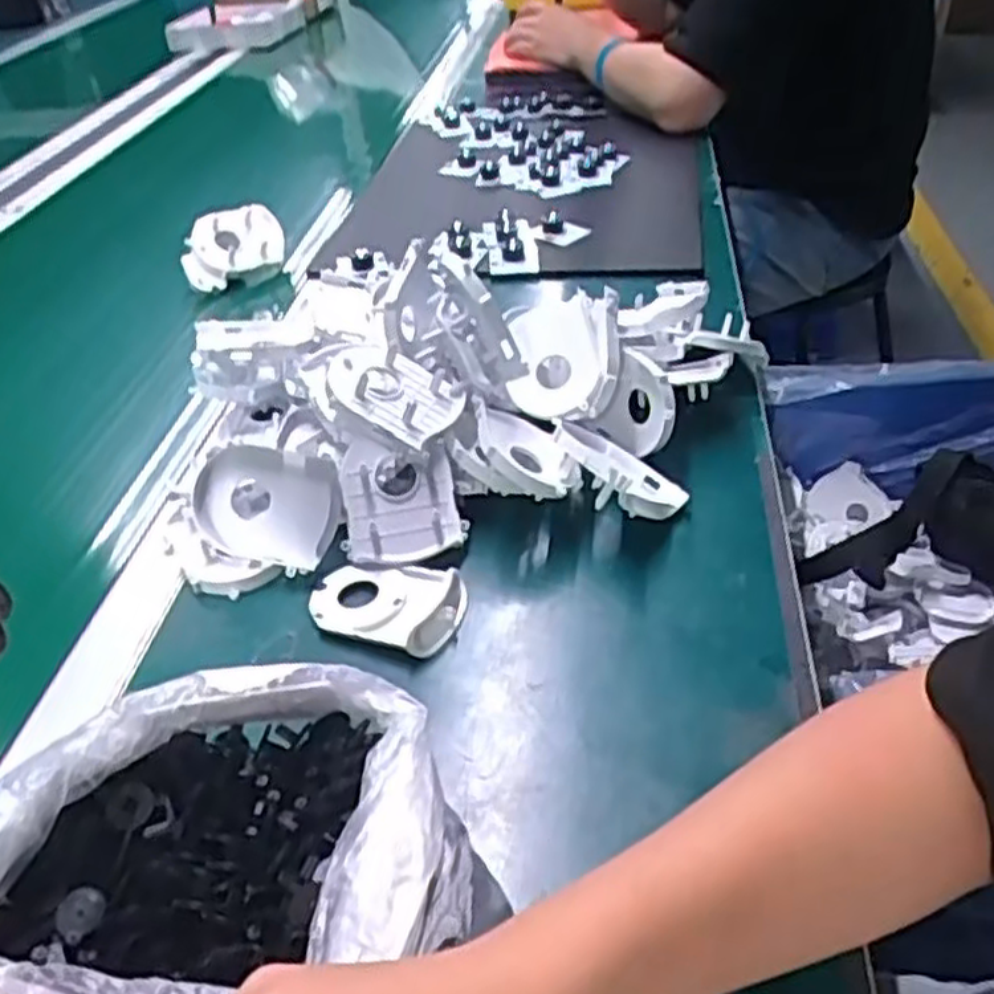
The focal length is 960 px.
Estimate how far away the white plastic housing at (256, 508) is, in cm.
56.5
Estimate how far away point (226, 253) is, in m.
0.882
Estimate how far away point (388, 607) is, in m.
0.524
